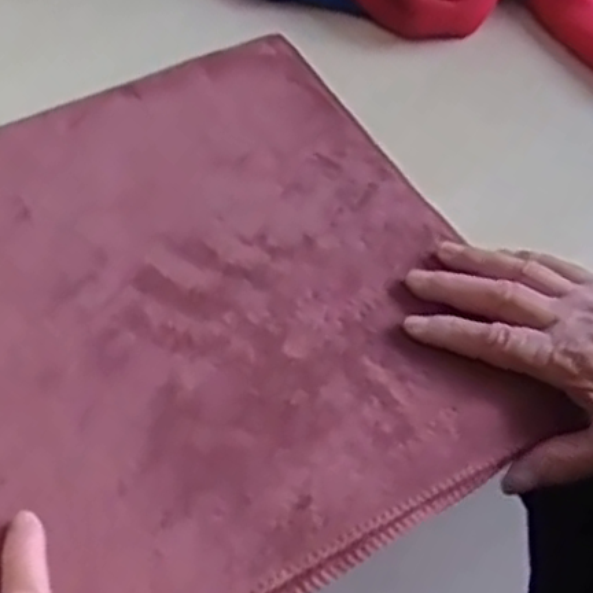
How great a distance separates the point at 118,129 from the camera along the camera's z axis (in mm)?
562

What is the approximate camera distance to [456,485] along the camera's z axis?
1.443 feet

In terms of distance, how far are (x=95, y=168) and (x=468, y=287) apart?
0.219 m

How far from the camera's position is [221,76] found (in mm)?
585

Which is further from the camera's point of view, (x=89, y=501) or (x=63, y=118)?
(x=63, y=118)

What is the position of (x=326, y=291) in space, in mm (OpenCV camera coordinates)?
(15, -3, 489)

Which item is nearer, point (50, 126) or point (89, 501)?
point (89, 501)

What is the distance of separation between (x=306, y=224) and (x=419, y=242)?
62mm

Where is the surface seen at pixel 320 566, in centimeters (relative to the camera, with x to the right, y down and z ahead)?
(1.0, 11.3, 41.3)

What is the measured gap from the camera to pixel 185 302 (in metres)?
0.486

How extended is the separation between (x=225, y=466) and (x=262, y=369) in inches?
2.06

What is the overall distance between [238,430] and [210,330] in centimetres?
5.7

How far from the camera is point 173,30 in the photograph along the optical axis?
0.633 meters

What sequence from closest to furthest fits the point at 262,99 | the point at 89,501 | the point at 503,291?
1. the point at 89,501
2. the point at 503,291
3. the point at 262,99

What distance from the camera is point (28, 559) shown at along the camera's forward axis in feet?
1.283

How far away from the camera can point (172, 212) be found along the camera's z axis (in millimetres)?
524

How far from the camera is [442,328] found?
1.524 feet

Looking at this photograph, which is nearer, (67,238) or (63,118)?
(67,238)

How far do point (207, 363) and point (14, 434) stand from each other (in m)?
0.091

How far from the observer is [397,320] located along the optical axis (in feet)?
1.563

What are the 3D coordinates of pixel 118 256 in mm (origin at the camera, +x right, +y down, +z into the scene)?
(-92, -21, 502)

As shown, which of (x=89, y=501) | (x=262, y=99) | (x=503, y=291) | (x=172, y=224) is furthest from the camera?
(x=262, y=99)

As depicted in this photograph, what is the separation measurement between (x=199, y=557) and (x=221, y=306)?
0.127 m
